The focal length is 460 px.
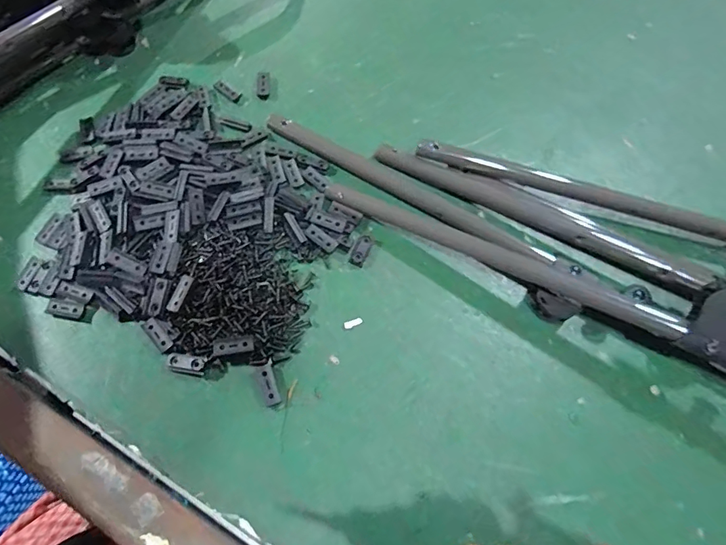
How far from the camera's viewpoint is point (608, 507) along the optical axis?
0.396 metres

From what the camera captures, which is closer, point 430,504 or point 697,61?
point 430,504

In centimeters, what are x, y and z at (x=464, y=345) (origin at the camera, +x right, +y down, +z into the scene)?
(8.9, 6.6, 43.8)

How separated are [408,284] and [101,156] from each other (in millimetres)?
349

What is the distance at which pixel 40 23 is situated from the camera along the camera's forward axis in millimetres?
452

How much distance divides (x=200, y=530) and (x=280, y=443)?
0.086m

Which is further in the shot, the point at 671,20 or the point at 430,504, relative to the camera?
the point at 671,20

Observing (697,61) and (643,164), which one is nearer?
(643,164)

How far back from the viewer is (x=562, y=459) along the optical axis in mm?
409

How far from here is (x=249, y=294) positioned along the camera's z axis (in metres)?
0.420

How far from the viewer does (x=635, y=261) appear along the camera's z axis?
465 millimetres

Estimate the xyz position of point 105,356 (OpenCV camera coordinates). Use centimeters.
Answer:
(-23.2, 7.6, 38.8)

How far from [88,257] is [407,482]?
345 mm

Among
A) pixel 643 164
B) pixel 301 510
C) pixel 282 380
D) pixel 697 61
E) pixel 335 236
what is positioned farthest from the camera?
pixel 697 61

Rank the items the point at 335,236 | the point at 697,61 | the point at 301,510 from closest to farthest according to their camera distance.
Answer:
the point at 301,510
the point at 335,236
the point at 697,61

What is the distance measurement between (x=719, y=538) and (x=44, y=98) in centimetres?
78.0

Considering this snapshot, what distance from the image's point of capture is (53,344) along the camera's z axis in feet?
1.268

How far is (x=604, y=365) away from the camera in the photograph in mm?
446

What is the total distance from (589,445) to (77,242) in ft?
1.610

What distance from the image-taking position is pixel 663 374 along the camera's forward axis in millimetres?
450

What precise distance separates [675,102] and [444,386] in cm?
46.8

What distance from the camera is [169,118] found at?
1.593 feet

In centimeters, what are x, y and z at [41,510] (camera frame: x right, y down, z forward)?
(-35.7, 26.5, 46.9)
